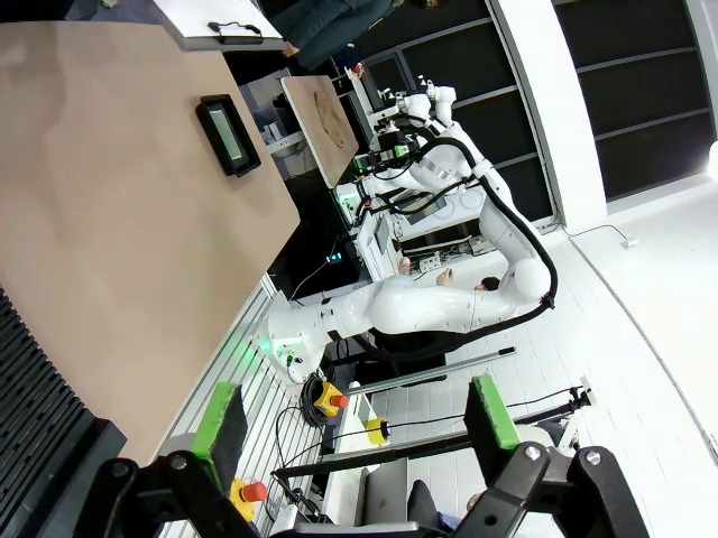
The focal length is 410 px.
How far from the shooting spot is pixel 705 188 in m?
3.892

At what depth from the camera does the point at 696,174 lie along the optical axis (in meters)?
4.175

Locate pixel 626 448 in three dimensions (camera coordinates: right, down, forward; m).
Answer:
(1.762, 1.140, 2.090)

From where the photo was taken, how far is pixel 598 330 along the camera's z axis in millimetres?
3115

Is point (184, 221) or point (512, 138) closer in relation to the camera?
point (184, 221)

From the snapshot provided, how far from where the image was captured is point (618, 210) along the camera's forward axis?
4.468 m

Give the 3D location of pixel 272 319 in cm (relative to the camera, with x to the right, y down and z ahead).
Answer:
(-22.4, 11.6, 103.8)

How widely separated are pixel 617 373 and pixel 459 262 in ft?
8.623

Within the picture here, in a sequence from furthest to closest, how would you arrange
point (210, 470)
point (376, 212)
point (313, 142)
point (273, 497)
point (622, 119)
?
point (622, 119)
point (376, 212)
point (313, 142)
point (273, 497)
point (210, 470)

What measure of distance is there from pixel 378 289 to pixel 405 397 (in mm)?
2774

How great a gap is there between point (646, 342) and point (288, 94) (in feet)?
10.329

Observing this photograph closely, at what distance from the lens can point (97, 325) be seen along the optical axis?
40.9 cm

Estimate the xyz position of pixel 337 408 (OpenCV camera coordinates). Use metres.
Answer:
(-0.060, 0.383, 1.127)

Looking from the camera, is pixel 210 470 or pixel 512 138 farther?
pixel 512 138

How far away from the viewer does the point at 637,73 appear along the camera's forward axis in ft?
12.079

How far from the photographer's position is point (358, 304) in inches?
39.13

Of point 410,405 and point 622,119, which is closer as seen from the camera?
point 410,405

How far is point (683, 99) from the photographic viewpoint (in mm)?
3708

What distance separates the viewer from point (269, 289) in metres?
1.127

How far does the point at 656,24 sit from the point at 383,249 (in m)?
4.608

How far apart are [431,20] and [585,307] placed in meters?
3.378

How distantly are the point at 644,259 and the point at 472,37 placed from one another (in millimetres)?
3031

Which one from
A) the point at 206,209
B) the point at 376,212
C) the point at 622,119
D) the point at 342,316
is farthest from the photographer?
the point at 622,119
